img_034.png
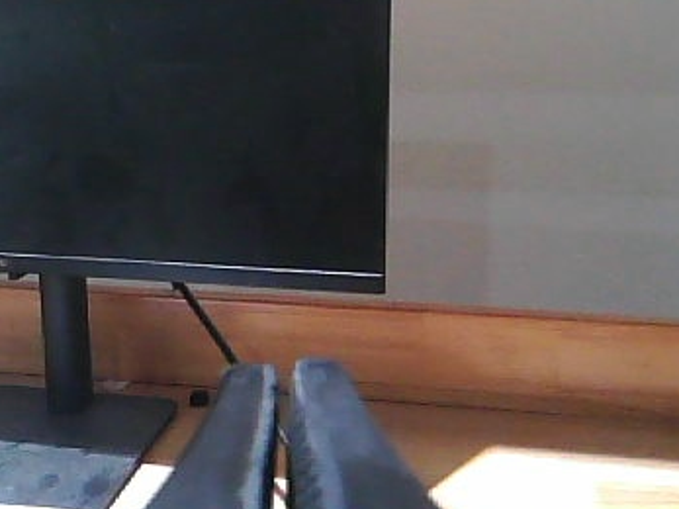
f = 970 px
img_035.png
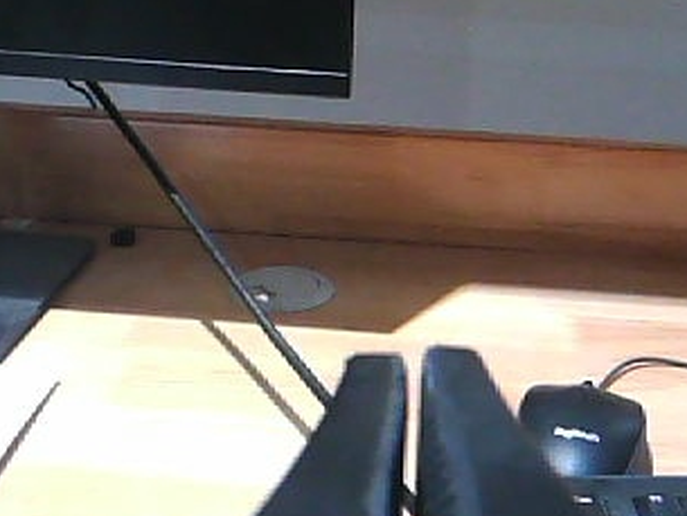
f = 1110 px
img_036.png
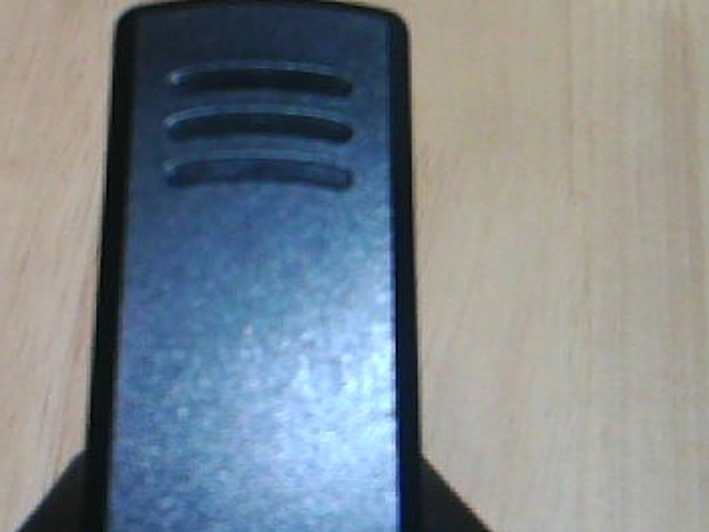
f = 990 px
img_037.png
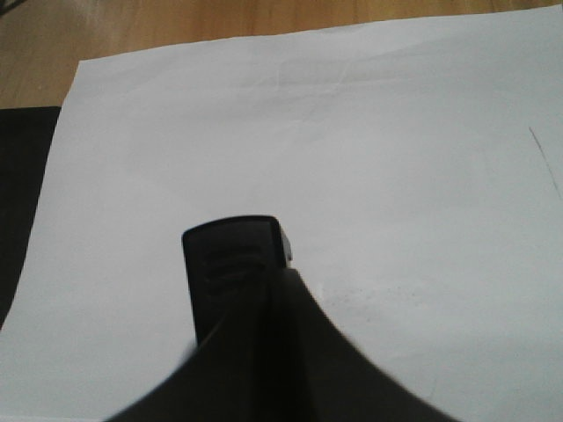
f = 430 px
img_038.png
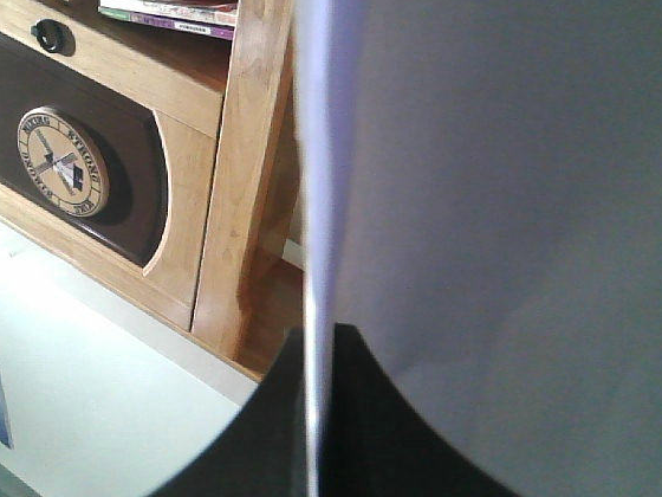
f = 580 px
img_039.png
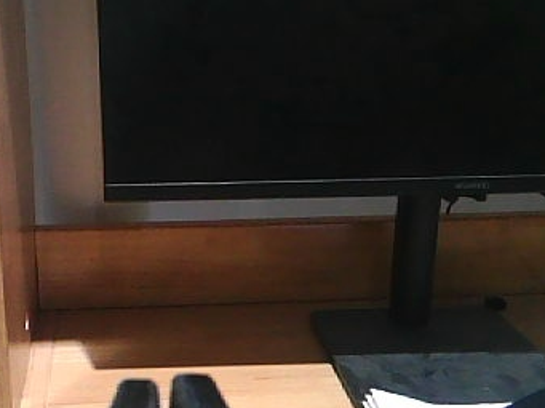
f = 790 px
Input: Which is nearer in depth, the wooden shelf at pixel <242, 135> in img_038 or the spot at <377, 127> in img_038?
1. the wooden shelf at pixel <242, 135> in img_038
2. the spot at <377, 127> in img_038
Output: 2. the spot at <377, 127> in img_038
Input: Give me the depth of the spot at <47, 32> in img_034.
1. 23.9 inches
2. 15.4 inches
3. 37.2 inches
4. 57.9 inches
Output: 1. 23.9 inches
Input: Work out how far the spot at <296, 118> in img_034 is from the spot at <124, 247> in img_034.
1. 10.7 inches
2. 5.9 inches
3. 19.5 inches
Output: 2. 5.9 inches
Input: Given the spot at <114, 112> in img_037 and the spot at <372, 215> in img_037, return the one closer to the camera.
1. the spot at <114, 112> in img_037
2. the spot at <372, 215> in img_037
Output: 2. the spot at <372, 215> in img_037
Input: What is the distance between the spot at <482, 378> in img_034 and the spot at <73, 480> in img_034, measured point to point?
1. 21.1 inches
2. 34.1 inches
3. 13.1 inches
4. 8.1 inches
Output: 3. 13.1 inches
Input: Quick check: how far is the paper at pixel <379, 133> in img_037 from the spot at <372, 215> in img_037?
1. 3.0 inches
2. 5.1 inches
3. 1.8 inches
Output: 3. 1.8 inches
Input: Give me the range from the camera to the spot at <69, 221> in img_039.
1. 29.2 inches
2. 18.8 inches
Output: 1. 29.2 inches
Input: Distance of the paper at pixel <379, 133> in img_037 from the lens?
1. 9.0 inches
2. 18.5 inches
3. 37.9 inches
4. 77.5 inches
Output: 1. 9.0 inches
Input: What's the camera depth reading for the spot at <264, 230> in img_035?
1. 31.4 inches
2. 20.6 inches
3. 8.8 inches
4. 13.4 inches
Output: 1. 31.4 inches
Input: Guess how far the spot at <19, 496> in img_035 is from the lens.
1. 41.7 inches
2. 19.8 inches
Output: 2. 19.8 inches
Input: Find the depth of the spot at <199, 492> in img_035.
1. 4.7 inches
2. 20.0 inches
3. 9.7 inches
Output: 2. 20.0 inches
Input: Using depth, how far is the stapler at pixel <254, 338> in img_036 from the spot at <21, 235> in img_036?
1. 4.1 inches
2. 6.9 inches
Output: 1. 4.1 inches
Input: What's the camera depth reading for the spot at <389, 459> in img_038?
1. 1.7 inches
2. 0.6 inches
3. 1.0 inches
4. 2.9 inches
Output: 4. 2.9 inches
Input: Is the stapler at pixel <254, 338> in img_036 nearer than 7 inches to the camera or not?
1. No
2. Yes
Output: 2. Yes
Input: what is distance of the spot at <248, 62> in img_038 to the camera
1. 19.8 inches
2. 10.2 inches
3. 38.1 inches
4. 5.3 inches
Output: 1. 19.8 inches
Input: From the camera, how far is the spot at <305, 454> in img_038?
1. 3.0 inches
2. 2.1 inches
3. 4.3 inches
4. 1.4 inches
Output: 1. 3.0 inches
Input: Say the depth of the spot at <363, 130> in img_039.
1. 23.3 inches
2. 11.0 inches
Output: 1. 23.3 inches
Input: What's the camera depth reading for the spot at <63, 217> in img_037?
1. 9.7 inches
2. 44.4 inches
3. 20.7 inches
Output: 1. 9.7 inches
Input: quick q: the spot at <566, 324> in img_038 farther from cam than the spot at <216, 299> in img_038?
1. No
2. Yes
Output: 1. No
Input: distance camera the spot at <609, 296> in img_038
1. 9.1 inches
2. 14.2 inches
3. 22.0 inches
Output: 1. 9.1 inches
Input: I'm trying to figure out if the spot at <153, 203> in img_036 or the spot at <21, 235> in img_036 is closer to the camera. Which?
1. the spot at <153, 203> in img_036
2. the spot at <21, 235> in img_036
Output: 1. the spot at <153, 203> in img_036
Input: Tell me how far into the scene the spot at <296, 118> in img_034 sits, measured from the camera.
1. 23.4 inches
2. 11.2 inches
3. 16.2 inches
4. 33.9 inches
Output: 1. 23.4 inches
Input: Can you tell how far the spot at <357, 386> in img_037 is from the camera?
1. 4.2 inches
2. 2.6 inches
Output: 2. 2.6 inches
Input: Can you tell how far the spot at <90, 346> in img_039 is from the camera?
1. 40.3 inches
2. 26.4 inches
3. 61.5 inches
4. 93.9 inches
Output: 2. 26.4 inches
